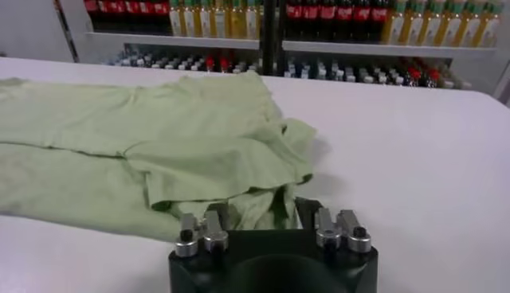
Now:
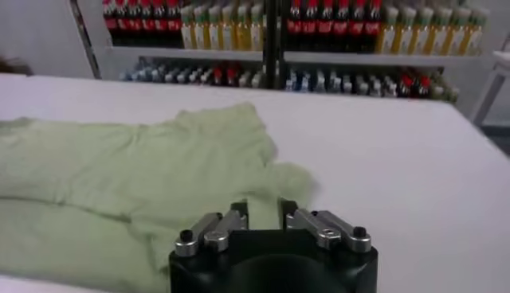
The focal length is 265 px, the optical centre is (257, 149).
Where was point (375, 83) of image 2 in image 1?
[380, 76]
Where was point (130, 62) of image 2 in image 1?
[113, 50]
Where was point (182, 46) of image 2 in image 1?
[171, 32]
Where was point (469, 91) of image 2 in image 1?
[480, 85]
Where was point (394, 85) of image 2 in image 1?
[401, 78]
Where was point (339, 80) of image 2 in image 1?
[341, 72]
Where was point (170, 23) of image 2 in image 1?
[156, 6]
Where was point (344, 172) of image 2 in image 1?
[375, 177]
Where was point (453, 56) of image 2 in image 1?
[465, 47]
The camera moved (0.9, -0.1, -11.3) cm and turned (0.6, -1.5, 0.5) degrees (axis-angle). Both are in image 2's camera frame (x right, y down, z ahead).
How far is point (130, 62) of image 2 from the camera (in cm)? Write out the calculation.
Same point in image 1: (113, 50)
Lens distortion: small
Without the rotation = (113, 50) rotated by (-0.6, 1.5, -0.5) degrees = (122, 56)
Disparity in x = 122 - 130 = -8 px, too small to triangulate
Estimated depth ~ 171.1 cm
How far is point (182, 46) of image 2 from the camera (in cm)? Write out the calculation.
Same point in image 1: (171, 32)
Lens distortion: small
Without the rotation = (171, 32) rotated by (-0.6, 1.5, -0.5) degrees = (178, 37)
Disparity in y = 37 - 46 = -9 px, too small to triangulate
Estimated depth ~ 140.5 cm
